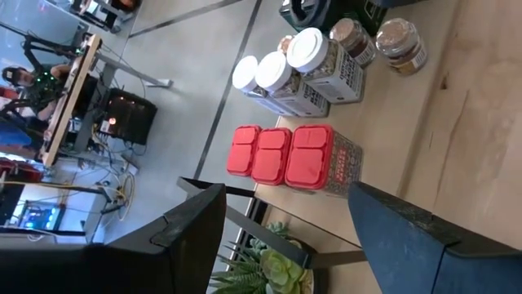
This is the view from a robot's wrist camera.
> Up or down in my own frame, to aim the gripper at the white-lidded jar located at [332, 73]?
Up.
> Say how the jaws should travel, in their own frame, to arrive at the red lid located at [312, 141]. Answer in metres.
Right by 0.039 metres; down by 0.027 metres; forward by 0.154 metres.
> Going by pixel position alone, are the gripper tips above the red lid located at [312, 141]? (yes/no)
No.
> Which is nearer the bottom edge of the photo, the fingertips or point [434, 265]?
Point [434, 265].
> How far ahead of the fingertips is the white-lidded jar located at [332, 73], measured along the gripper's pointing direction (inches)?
7.8 inches.
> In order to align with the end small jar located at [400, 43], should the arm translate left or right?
Right.
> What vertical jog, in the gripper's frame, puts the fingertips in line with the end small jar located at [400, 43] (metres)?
Up by 0.065 metres.
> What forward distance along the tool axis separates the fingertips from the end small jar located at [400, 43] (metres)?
0.183 metres.
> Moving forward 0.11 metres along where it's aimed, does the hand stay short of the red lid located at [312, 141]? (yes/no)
Yes.
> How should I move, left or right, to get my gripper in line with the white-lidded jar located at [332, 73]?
Right.
